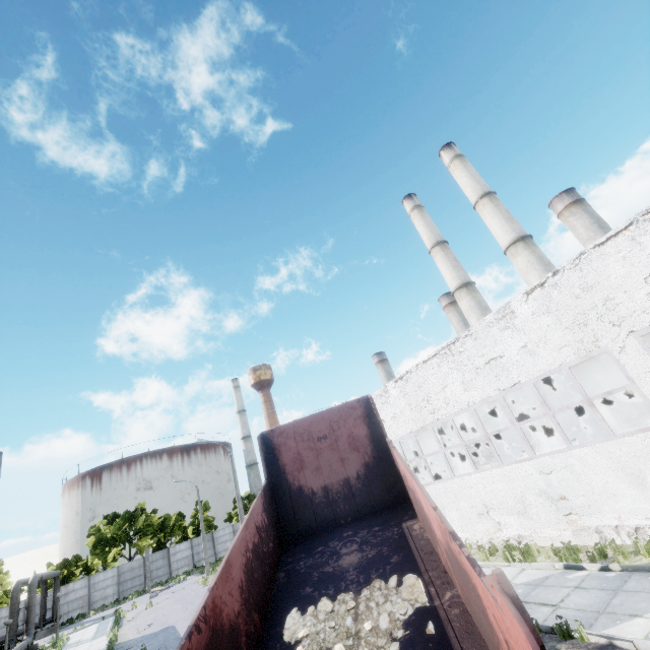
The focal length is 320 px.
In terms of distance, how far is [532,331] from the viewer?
11547 mm

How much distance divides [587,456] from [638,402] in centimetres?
1452

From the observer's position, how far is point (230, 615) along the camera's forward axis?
4.26m

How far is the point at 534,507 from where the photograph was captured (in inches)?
460

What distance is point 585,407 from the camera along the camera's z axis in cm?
1811

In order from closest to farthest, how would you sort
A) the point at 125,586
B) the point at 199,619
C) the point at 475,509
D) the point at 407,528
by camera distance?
the point at 199,619 → the point at 407,528 → the point at 475,509 → the point at 125,586

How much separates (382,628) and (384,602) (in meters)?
0.41

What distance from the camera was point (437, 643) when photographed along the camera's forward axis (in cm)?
386

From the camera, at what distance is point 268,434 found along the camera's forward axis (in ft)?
27.9

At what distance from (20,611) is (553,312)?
190ft

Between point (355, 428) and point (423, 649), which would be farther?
point (355, 428)

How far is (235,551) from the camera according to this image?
4977mm

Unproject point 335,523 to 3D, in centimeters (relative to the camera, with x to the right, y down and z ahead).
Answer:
(24, 446, 730)

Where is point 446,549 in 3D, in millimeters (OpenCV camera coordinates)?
(1574, 2917, 4215)

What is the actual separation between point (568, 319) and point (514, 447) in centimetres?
1754

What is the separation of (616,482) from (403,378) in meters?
8.80

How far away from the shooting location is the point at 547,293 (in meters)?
11.1

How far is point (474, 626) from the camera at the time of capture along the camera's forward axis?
12.8 feet

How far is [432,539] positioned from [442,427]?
30.7 metres

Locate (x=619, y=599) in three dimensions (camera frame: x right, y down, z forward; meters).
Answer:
(6.54, 6.11, 7.23)

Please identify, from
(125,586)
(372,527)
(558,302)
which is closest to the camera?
(372,527)

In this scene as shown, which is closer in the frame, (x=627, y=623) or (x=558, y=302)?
(x=627, y=623)
